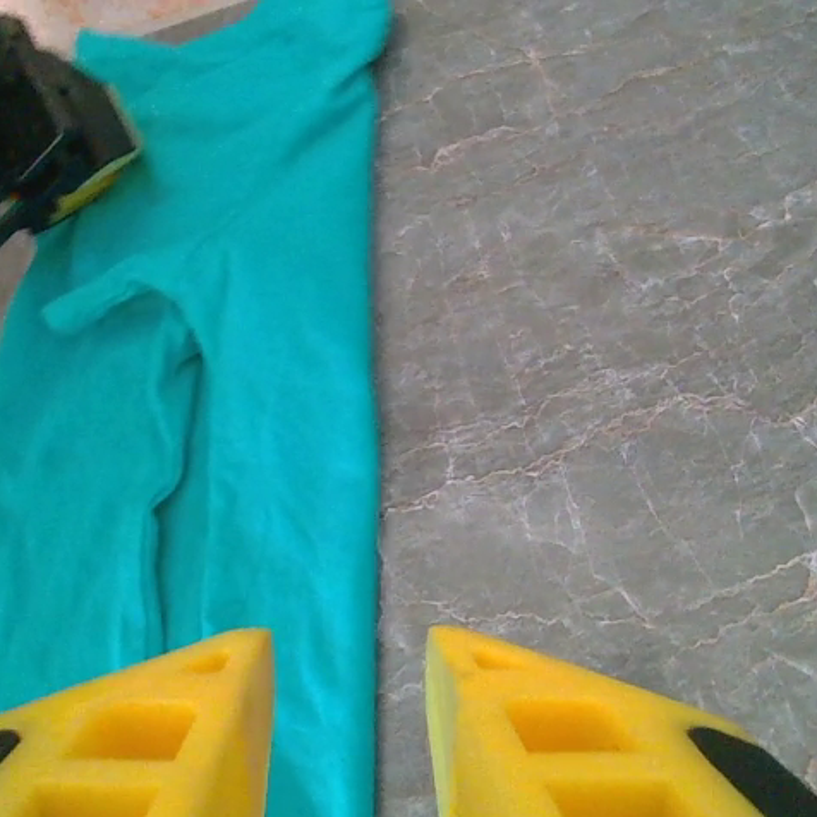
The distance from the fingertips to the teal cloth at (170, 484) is 20 cm.
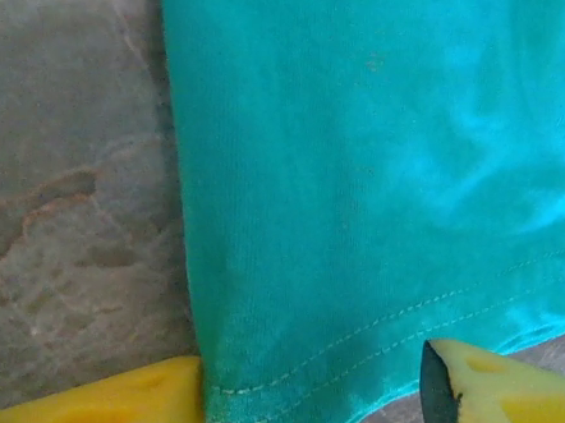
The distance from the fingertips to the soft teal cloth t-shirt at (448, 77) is 7 cm.
